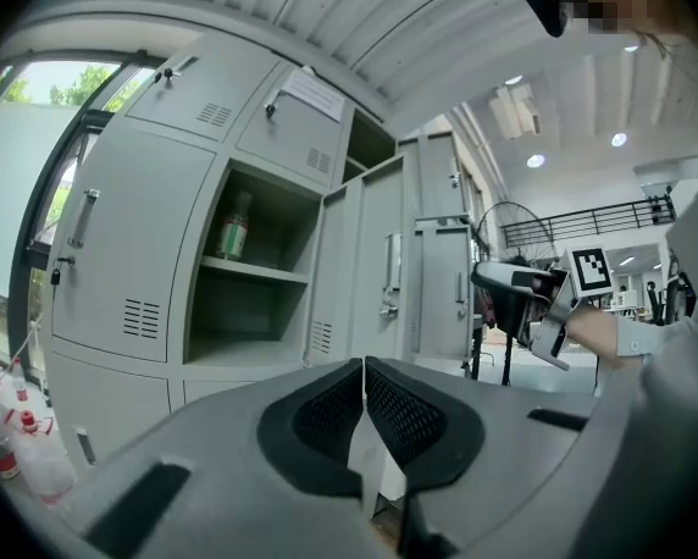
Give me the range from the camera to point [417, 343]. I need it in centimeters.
It's about 53.6 centimetres away.
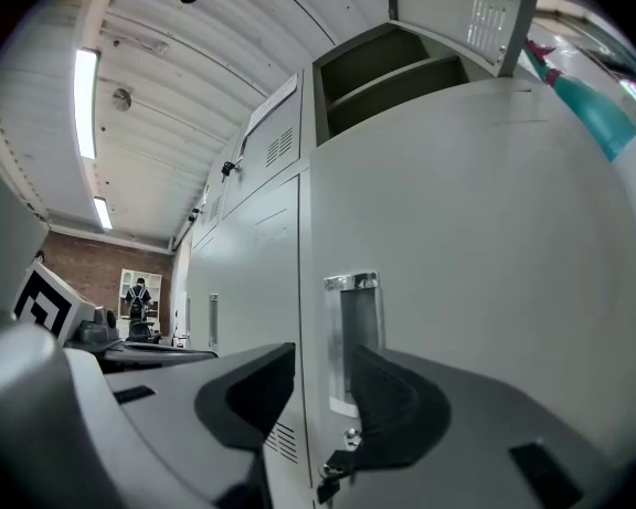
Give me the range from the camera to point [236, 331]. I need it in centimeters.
It's about 22.5 centimetres away.
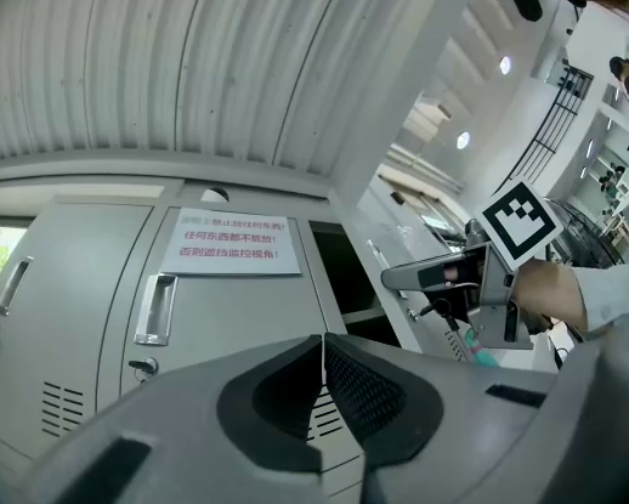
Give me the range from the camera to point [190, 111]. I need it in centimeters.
It's about 86.0 centimetres away.
